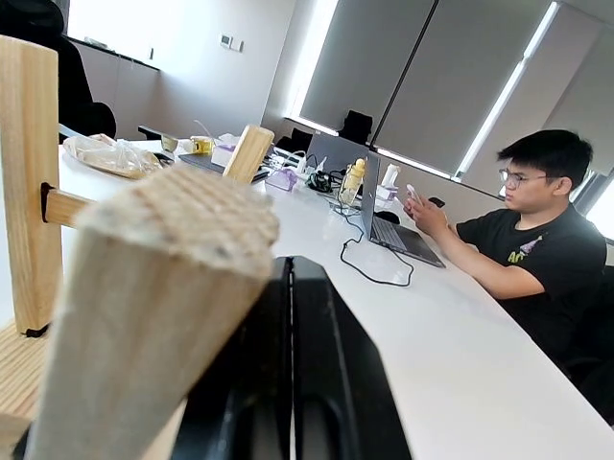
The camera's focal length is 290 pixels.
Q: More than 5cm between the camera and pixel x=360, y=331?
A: Yes.
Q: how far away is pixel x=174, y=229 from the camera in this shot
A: 6.4cm.
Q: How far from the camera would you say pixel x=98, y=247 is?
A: 5.6cm.
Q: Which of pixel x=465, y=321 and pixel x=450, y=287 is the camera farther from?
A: Pixel x=450, y=287.
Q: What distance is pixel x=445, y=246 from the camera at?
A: 97.6cm.
